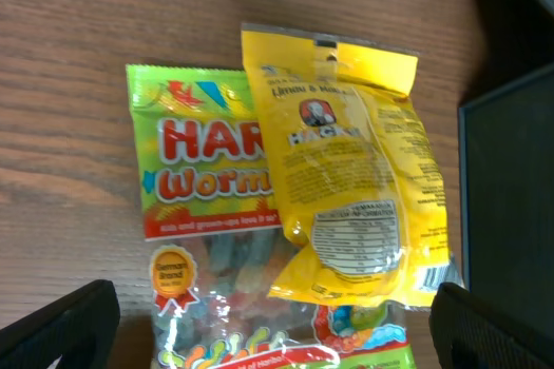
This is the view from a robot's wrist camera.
* **jaw tips to the yellow packet forward along the tool axis:** 6.5 cm.
* **the yellow packet L/R of the fingertips:** Right.
* **wrist image vertical delta from the gripper's centerline to the yellow packet:** Up 0.6 cm.
